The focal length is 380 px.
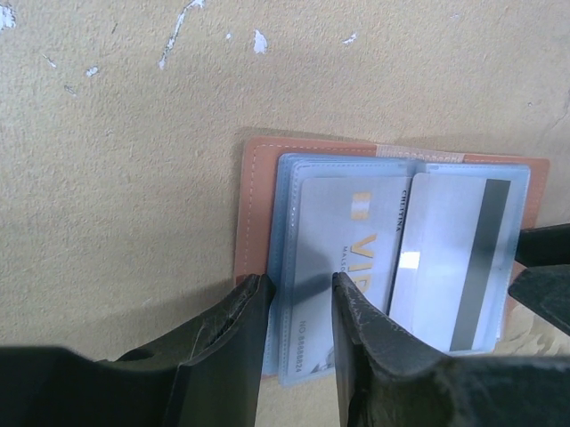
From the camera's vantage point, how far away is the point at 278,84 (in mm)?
139

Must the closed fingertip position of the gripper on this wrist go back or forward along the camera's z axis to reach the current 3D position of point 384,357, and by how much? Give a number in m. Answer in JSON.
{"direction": "back", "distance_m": 0.079}

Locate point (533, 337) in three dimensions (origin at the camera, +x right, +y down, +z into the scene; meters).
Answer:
(0.176, 0.088, 0.254)

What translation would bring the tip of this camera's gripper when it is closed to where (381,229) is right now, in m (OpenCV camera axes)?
(0.035, -0.020, 0.010)

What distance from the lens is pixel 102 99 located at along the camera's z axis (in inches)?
4.72

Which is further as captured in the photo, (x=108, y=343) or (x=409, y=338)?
(x=108, y=343)

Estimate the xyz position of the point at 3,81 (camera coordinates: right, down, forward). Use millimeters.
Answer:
(-76, -36, 110)

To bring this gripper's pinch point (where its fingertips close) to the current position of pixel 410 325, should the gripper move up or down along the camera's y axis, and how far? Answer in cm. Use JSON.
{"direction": "down", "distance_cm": 2.7}

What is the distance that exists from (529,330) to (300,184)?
8.55 inches

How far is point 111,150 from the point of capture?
4.90 inches

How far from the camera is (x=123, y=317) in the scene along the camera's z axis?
0.139 metres

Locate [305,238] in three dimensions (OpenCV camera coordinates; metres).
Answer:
(0.008, 0.010, 0.146)

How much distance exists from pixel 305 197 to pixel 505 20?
0.439ft

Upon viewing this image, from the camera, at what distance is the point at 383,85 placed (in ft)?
0.512

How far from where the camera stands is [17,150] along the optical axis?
0.378 feet

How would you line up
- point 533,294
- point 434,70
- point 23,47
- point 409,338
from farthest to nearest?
point 434,70, point 533,294, point 23,47, point 409,338

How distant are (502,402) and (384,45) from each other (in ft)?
0.493

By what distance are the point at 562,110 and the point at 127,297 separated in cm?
24.1

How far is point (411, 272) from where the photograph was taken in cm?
17.0

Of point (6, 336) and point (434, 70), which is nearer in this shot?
point (6, 336)

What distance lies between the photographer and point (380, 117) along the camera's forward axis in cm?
15.9

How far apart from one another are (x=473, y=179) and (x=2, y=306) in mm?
183

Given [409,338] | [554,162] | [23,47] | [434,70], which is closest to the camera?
[409,338]

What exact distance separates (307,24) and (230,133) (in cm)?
4.9

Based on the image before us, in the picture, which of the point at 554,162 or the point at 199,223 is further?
the point at 554,162

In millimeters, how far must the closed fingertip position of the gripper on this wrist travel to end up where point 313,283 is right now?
8

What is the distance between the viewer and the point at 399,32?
15.3 cm
